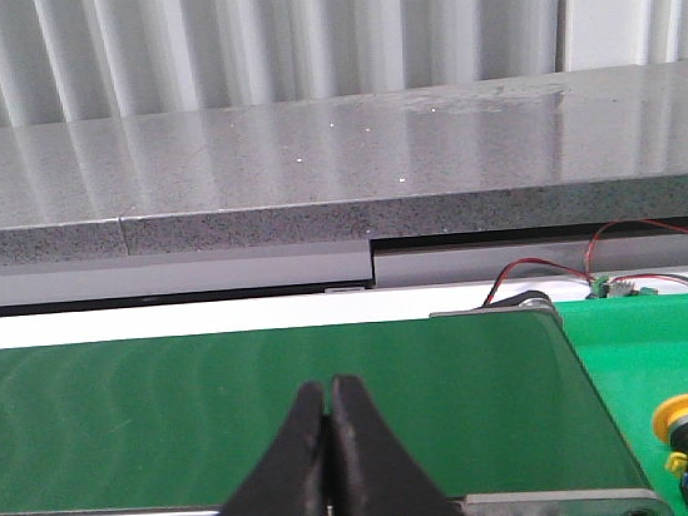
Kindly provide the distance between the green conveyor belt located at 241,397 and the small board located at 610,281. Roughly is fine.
Around 0.37 m.
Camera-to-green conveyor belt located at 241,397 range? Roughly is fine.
I'd estimate 0.34 m.
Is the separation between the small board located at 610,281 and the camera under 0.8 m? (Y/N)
Y
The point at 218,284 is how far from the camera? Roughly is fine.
It's roughly 0.61 m from the lens.
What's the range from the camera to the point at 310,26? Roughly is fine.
I'd say 0.96 m.
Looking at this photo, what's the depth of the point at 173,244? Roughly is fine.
The depth is 0.57 m.
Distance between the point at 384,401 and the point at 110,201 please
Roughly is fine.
approx 0.41 m
